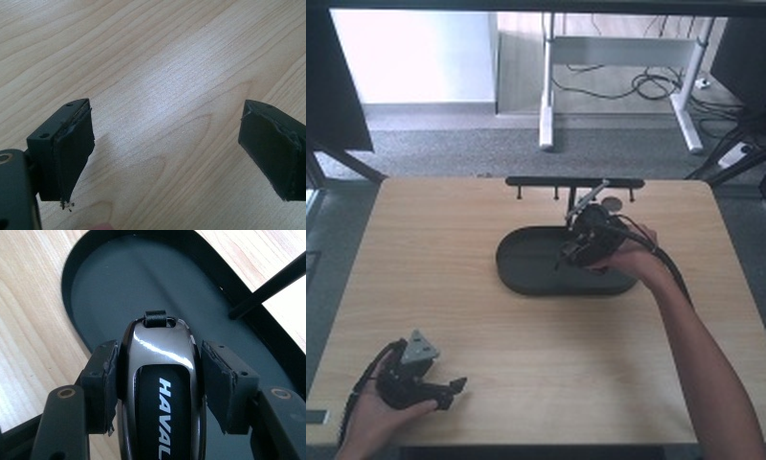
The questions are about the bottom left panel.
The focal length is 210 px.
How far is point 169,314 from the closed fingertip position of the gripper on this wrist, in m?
0.113

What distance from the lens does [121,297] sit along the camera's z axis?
217 millimetres

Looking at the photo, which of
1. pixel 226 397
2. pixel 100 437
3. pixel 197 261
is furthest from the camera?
pixel 197 261

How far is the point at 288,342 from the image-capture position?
0.646 ft

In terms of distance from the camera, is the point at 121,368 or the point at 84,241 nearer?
the point at 121,368

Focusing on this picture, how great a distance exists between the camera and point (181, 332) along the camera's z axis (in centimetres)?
9.5

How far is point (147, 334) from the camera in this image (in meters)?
0.094

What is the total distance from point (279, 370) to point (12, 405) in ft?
0.852

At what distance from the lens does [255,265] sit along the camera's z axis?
24.6 cm

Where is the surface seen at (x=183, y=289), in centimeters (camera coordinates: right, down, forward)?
(3.2, -5.9, 22.6)

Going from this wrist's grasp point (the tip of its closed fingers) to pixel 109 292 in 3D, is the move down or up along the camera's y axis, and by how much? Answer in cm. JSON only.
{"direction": "up", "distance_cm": 6.1}

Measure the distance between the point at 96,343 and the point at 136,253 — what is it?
111 mm

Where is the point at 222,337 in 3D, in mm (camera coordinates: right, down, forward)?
(71, -7, 218)

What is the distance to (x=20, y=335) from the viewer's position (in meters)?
0.198

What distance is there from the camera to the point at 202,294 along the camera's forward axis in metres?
0.227

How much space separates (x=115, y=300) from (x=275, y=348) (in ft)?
0.555

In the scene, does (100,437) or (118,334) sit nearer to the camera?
(100,437)

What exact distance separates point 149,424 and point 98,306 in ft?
0.518

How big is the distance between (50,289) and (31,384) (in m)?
0.098

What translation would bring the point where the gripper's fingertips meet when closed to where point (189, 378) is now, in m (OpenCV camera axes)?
(0.012, 0.007, -0.026)

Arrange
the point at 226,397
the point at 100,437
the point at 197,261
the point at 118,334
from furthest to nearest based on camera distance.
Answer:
1. the point at 197,261
2. the point at 118,334
3. the point at 100,437
4. the point at 226,397

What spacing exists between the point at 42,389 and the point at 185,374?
0.159 metres

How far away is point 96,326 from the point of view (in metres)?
0.208

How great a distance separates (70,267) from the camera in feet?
0.669

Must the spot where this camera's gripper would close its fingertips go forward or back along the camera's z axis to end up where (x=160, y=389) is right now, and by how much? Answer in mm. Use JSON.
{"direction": "back", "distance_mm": 28}

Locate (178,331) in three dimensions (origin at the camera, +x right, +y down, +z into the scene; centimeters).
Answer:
(1.1, -0.6, 9.5)

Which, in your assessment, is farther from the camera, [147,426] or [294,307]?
[294,307]
